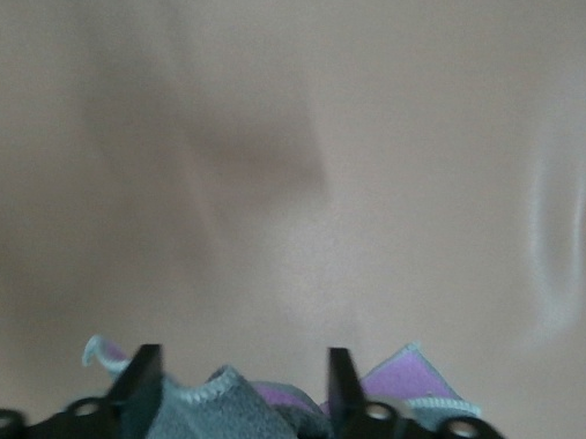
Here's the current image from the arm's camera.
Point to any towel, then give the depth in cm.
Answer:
(235, 434), 15 cm
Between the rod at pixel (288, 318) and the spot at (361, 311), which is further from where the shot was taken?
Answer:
No rod in this image
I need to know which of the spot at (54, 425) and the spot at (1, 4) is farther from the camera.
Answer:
spot at (1, 4)
